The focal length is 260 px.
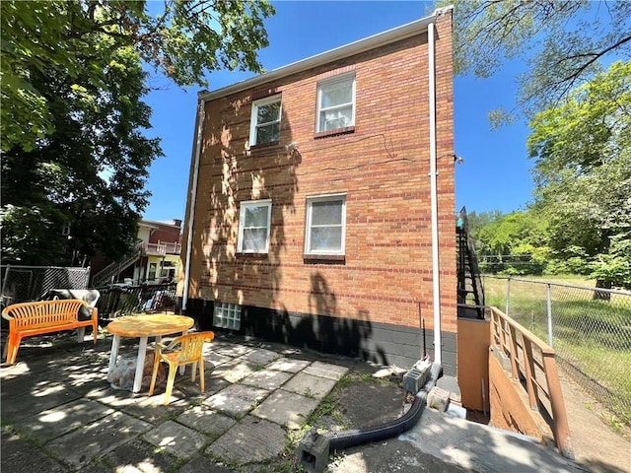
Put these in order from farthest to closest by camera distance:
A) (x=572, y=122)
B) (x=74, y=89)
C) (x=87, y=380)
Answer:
(x=572, y=122) > (x=74, y=89) > (x=87, y=380)

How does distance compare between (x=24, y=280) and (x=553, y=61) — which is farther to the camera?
(x=553, y=61)

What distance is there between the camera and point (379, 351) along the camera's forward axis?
4988 mm

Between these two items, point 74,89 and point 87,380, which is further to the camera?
point 74,89

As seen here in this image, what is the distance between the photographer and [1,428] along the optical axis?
8.73ft

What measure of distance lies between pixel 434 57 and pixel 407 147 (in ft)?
5.94

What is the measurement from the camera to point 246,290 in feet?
21.3

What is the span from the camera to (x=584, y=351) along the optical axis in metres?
4.62

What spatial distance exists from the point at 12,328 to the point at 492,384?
376 inches

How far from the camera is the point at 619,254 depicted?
10180 mm

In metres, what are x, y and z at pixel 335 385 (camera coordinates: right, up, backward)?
(0.30, -2.25, -3.93)

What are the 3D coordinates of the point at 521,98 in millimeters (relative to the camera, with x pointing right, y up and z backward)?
(6341, 4273, -8047)

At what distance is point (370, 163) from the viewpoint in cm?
555

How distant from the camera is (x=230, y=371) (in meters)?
4.30

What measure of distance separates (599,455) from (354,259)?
3.90 metres

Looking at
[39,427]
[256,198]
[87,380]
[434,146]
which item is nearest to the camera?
[39,427]

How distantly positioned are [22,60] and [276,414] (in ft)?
15.8

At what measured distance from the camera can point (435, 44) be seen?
205 inches

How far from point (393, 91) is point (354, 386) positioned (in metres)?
5.69

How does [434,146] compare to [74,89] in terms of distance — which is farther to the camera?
[74,89]

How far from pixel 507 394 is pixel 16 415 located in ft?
23.9

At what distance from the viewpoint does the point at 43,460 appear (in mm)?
2268

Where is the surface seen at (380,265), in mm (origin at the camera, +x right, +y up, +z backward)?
(1277, -575, -5160)
